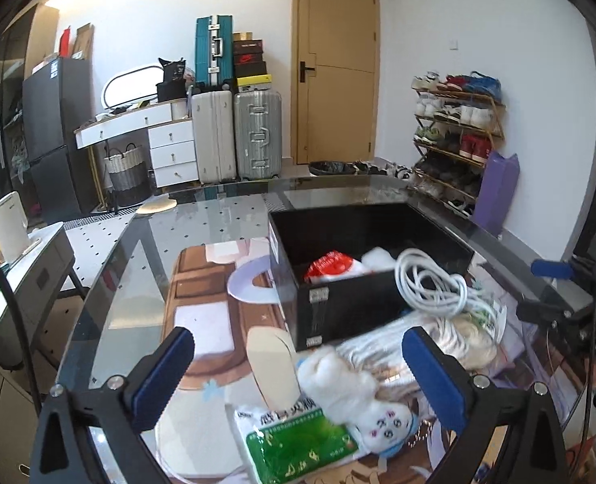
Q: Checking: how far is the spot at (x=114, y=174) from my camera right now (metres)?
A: 1.469 metres.
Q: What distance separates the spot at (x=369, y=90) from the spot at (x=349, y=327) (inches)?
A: 106.2 inches.
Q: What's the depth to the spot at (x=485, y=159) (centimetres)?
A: 107.3 centimetres.
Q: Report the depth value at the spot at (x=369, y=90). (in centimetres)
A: 218.7 centimetres.
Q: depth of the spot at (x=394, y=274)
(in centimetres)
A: 16.8 centimetres.
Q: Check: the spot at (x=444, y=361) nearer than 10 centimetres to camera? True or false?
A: True.
